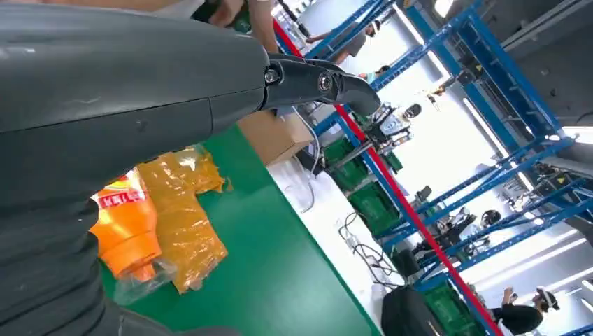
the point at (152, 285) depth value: 34.4 cm
